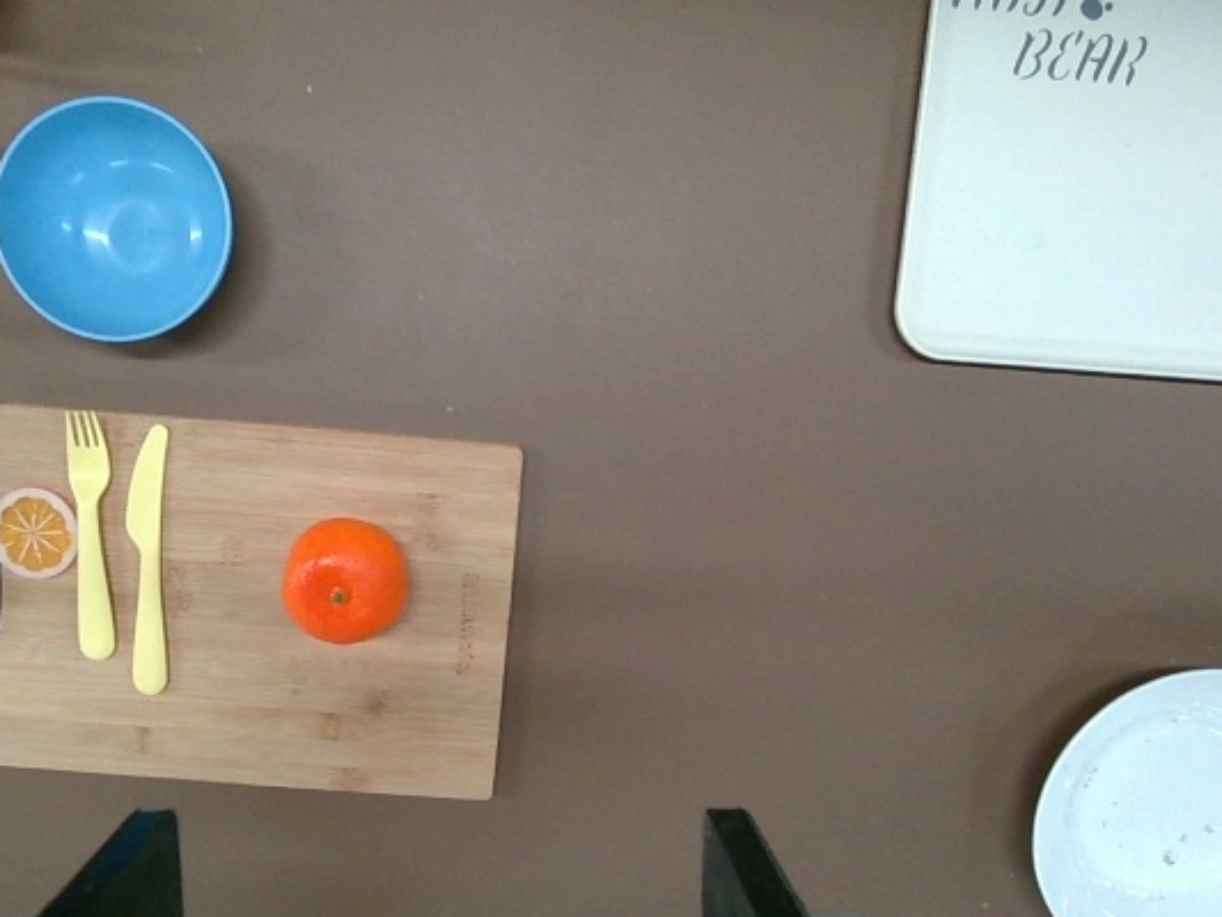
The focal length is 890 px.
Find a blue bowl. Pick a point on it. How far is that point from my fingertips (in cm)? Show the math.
Where the fingertips would meet: pixel (444, 829), depth ~ 16.4 cm
Blue bowl: pixel (108, 209), depth ~ 54.1 cm
Ahead = object depth - fingertip depth = 54.1 - 16.4 = 37.7 cm
Right of the fingertips ~ -22.9 cm
Down from the fingertips ~ -23.6 cm
Distance = sqrt(ahead**2 + right**2 + down**2) = sqrt(37.7**2 + (-22.9)**2 + (-23.6)**2) = 50.0 cm
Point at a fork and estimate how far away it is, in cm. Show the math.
Position in the image: (88, 459)
Edge pixels: (86, 411), (93, 658)
Apparent size = sqrt((93 - 86)**2 + (658 - 411)**2) = 247 px
Actual size ~ 15.8 cm
Distance from the camera = focal length * actual size / apparent size = 890 * 15.8 / 247 = 56.9 cm
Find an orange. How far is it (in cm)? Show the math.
Position in the image: (342, 588)
Edge pixels: (345, 519), (345, 643)
Apparent size = 643 - 519 = 124 px
Actual size ~ 7.4 cm
Distance from the camera = focal length * actual size / apparent size = 890 * 7.4 / 124 = 53.1 cm
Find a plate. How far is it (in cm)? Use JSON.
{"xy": [1131, 805], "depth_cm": 61.2}
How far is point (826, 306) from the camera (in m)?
0.57
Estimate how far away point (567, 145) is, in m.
0.55
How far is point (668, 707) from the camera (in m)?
0.60
